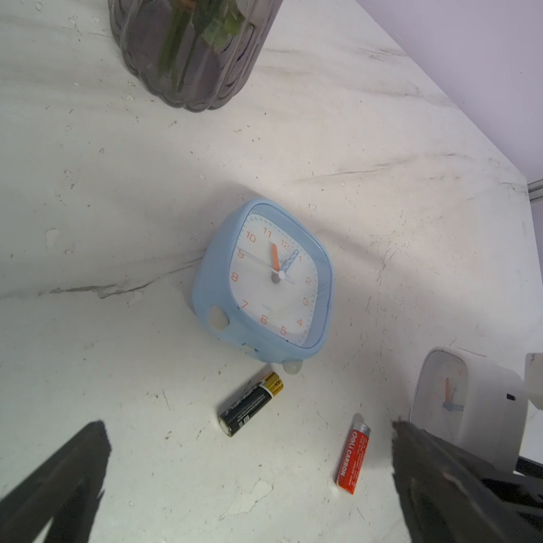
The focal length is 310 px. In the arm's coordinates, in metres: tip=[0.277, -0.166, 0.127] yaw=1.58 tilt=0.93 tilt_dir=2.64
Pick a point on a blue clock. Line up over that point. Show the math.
Blue clock: pixel (264, 276)
Spot straight below the gripper: (154, 407)
Offset right in the image ≈ 0.054 m
Offset up in the image ≈ 0.075 m
Image right, in the arm's axes = (cos(yaw), sin(yaw)) = (cos(1.58), sin(1.58)) = (-0.009, 1.000)
Image up, in the arm's axes = (-sin(yaw), cos(yaw)) = (-1.000, -0.009)
Move = offset right * image right + offset up * image up = 0.054 * (-0.009, 1.000) + 0.075 * (-1.000, -0.009) = (-0.075, 0.053) m
Target = tip + move = (0.277, -0.166) + (-0.075, 0.053) = (0.202, -0.113) m
Distance to move = sqrt((-0.075)^2 + 0.053^2) = 0.092 m
Lined up before moving (within 0.02 m)? 0.092 >= 0.02, so no
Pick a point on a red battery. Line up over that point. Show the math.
Red battery: pixel (357, 438)
Spot straight below the gripper: (154, 407)
Offset right in the image ≈ 0.163 m
Offset up in the image ≈ -0.030 m
Image right, in the arm's axes = (cos(yaw), sin(yaw)) = (cos(1.58), sin(1.58)) = (-0.009, 1.000)
Image up, in the arm's axes = (-sin(yaw), cos(yaw)) = (-1.000, -0.009)
Move = offset right * image right + offset up * image up = 0.163 * (-0.009, 1.000) + (-0.030) * (-1.000, -0.009) = (0.029, 0.163) m
Target = tip + move = (0.277, -0.166) + (0.029, 0.163) = (0.306, -0.003) m
Distance to move = sqrt(0.029^2 + 0.163^2) = 0.166 m
Lined up before moving (within 0.02 m)? 0.166 >= 0.02, so no
